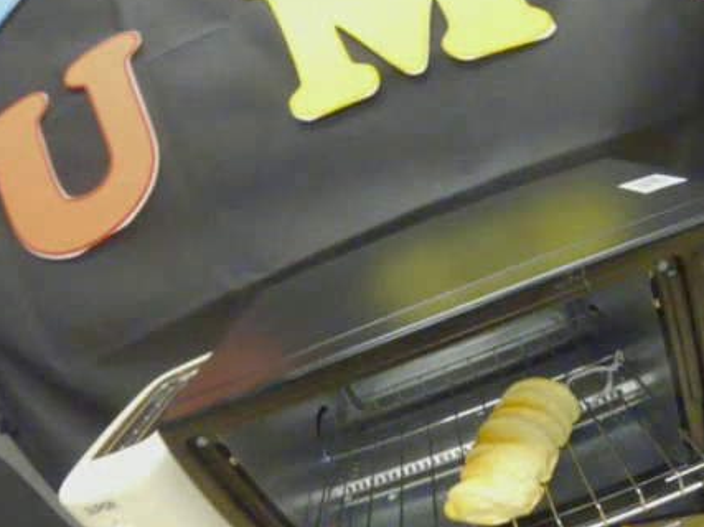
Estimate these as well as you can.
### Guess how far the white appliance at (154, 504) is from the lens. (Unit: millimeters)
Approx. 298 millimeters.

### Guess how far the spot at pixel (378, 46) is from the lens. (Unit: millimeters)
Approx. 633 millimeters.

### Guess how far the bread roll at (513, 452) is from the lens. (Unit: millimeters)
Approx. 243 millimeters.

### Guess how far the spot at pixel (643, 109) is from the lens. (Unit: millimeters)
Approx. 590 millimeters.

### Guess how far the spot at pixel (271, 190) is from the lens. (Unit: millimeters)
Approx. 665 millimeters.

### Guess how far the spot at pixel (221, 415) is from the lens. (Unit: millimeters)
Approx. 240 millimeters.

